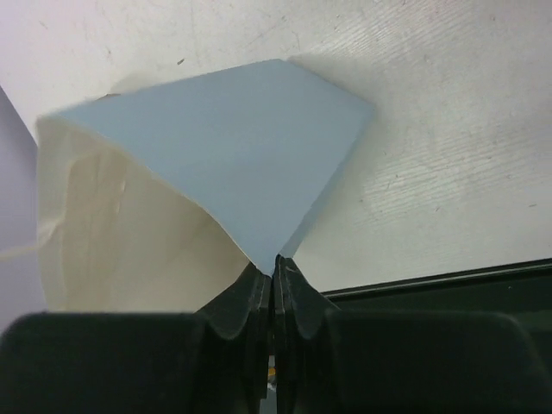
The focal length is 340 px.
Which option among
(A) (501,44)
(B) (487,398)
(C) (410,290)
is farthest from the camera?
(C) (410,290)

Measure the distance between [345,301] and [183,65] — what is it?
1.195ft

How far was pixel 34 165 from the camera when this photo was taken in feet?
2.133

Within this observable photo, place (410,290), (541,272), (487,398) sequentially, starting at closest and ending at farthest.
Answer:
(487,398) → (541,272) → (410,290)

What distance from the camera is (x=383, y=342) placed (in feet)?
0.102

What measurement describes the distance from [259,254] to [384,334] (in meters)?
0.111

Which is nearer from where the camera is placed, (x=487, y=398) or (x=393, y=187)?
(x=487, y=398)

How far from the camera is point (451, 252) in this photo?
0.354 meters

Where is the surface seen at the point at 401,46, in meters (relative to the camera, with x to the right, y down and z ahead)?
(0.115, -0.144, 0.304)

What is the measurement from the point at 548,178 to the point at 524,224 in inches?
1.87

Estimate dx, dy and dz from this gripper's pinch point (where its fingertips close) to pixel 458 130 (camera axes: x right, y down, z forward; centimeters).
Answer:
(17.2, -8.8, 16.0)

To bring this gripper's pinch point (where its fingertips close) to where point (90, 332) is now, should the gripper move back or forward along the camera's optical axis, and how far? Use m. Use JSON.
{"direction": "back", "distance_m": 0.117}

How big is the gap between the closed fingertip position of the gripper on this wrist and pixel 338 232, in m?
0.271

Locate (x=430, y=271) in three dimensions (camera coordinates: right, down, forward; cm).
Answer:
(17.3, 7.2, 37.3)

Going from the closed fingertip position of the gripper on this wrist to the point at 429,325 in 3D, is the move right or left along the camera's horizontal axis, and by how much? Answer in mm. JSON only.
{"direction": "right", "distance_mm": 18}

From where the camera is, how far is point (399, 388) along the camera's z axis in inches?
1.13

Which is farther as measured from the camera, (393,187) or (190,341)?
(393,187)

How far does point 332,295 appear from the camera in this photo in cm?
45.0

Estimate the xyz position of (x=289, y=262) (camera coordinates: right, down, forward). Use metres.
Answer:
(0.006, 0.022, 0.130)

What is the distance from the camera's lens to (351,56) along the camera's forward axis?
1.073 ft

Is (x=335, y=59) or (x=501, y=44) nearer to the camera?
(x=501, y=44)

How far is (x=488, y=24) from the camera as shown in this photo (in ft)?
0.888

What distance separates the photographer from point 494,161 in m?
0.305

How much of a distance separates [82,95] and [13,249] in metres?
0.306

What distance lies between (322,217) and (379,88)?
0.522 feet

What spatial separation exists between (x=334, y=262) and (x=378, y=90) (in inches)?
8.27

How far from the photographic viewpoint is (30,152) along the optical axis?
65.1cm
